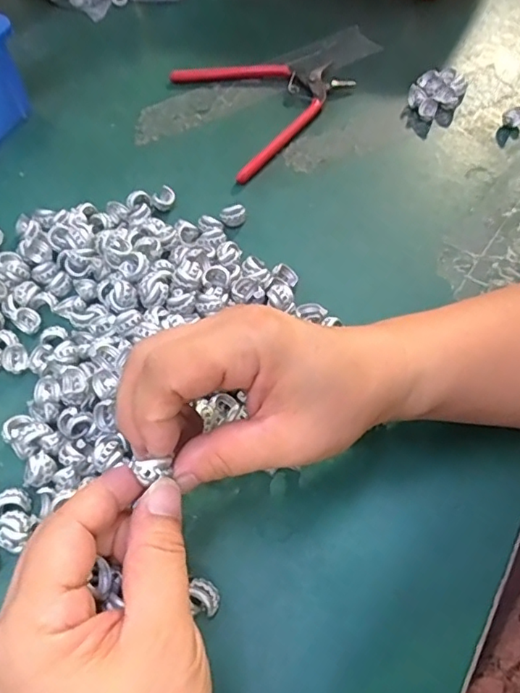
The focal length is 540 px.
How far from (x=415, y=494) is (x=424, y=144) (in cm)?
26.7

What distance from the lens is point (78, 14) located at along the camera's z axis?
0.523 metres

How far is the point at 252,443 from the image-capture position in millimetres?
215

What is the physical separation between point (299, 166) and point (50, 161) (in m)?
0.193

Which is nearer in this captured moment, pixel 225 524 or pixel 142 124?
pixel 225 524

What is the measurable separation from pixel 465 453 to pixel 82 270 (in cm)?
25.7

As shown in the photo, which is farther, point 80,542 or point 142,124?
point 142,124

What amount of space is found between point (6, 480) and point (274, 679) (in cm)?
17.0

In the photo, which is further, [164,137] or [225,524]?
[164,137]

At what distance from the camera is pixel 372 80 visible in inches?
17.73

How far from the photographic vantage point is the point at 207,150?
0.420m

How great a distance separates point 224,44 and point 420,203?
0.247 m

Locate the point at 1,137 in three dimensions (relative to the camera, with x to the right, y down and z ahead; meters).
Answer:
(-0.205, -0.166, 0.430)

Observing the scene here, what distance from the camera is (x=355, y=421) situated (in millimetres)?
220

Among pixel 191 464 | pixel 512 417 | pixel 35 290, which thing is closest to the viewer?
pixel 191 464

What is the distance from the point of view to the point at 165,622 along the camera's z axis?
177mm

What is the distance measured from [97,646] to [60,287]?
0.237 metres

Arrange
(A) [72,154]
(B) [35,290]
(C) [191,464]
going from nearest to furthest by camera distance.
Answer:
1. (C) [191,464]
2. (B) [35,290]
3. (A) [72,154]

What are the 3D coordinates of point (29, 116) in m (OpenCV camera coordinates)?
(-0.189, -0.189, 0.447)

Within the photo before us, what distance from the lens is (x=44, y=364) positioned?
0.314 metres

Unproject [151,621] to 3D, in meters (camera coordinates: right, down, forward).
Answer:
(-0.035, 0.089, 0.175)

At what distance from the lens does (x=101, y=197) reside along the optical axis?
39.5 centimetres

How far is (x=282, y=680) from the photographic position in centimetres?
24.1
